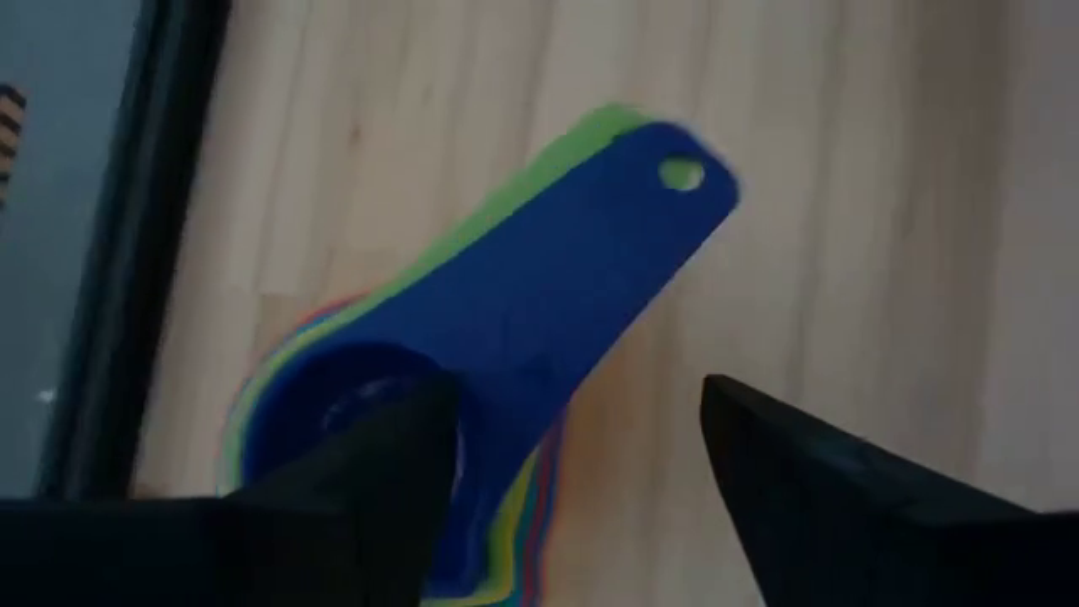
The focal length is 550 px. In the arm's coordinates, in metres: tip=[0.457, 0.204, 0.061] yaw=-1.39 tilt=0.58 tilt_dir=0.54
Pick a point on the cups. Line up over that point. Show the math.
Cups: at (504, 353)
Spot straight below the gripper: (622, 406)
Error right in the picture ≈ -0.015 m
Error up in the picture ≈ 0.009 m
Picture right, in the arm's axes = (cos(yaw), sin(yaw)) = (cos(-1.39), sin(-1.39)) = (0.180, -0.984)
Picture up, in the arm's axes = (-sin(yaw), cos(yaw)) = (0.984, 0.180)
Move = error right · picture right + error up · picture up = -0.015 · (0.180, -0.984) + 0.009 · (0.984, 0.180) = (0.006, 0.016) m
New position = tip + move = (0.457, 0.204) + (0.006, 0.016) = (0.463, 0.220) m
Distance to move = √(0.006² + 0.016²) = 0.017 m
Lined up already (within 0.02 m)? 0.017 < 0.02, so yes
